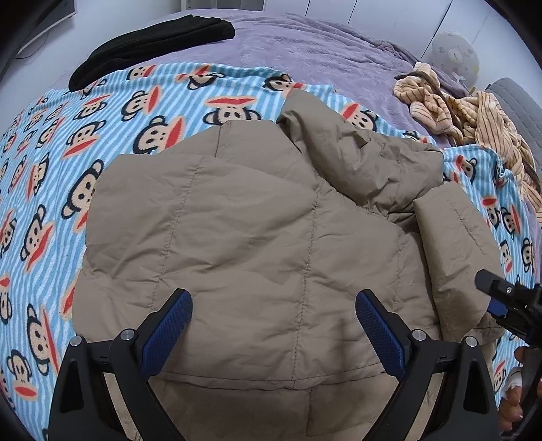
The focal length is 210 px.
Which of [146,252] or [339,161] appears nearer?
[146,252]

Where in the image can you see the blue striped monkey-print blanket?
(50, 190)

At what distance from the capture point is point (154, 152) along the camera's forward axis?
0.21 meters

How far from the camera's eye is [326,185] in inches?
7.93

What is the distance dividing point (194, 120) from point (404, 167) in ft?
0.89

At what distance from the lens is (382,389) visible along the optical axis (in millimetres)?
124

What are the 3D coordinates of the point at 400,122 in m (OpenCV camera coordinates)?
(0.282, -0.241, 0.352)

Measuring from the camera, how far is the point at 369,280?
0.499 ft

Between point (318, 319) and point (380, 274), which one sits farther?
point (380, 274)

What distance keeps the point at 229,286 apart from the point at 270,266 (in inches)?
1.21

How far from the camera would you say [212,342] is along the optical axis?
115mm

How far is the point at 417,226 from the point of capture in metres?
0.21

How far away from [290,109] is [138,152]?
188mm

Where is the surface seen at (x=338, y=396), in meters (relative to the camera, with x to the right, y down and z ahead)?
(0.050, 0.126, 0.119)

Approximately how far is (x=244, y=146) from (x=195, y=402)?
21.1cm

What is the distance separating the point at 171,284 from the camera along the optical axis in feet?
0.40

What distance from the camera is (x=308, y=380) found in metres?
0.12

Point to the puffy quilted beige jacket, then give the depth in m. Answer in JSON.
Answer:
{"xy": [257, 237], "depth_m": 0.145}

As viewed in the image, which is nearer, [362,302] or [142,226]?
[362,302]
